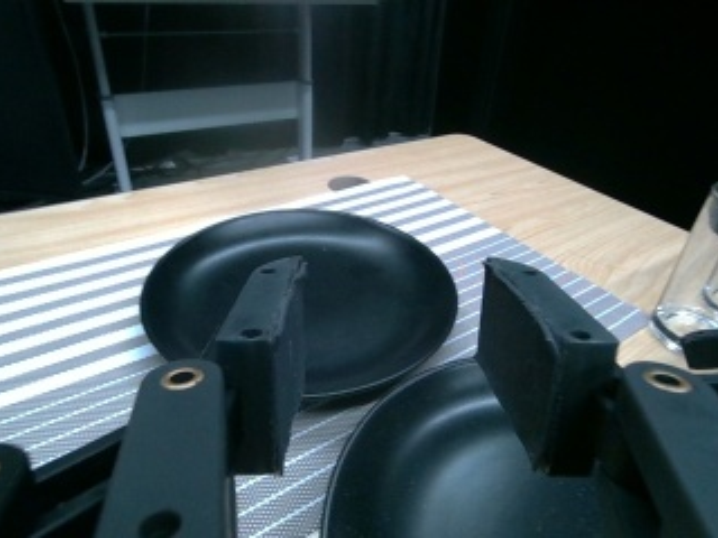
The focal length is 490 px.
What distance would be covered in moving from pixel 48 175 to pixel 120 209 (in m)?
1.28

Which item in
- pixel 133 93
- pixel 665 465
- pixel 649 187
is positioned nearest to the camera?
pixel 665 465

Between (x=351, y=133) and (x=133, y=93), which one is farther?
(x=351, y=133)

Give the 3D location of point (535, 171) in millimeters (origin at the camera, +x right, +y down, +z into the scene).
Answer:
(217, -121, 607)

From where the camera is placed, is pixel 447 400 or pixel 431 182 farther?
pixel 431 182

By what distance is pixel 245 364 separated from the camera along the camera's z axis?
73 millimetres

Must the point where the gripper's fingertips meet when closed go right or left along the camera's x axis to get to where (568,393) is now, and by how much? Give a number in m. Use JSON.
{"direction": "right", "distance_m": 0.024}

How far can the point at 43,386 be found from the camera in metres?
0.28

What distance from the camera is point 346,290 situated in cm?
36.2

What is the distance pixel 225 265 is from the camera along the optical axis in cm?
37.1

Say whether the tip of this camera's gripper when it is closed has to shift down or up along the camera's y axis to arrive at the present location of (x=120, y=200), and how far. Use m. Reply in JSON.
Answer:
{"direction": "up", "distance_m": 0.070}

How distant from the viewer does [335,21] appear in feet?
6.86

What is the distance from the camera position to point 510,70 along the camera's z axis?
1432 millimetres

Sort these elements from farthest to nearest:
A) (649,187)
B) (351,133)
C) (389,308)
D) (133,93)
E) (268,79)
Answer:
(351,133), (268,79), (133,93), (649,187), (389,308)

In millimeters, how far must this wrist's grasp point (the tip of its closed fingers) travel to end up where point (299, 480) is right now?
170

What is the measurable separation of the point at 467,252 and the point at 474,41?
1186 mm

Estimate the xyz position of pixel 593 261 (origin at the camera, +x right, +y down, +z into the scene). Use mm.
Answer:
(208, -7, 437)

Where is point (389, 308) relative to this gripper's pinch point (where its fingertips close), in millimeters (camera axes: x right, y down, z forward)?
(14, 26, 237)

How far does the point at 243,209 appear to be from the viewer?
474mm

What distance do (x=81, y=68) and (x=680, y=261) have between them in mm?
1843

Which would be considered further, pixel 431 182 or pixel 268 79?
pixel 268 79

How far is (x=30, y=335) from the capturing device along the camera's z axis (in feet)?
1.02

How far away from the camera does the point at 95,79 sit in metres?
1.66

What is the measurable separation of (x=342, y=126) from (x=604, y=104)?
4.506 feet

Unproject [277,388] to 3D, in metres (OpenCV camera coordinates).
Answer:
(-0.013, 0.019, 0.076)

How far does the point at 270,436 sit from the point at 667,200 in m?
1.33

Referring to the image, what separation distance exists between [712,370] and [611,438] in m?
0.30
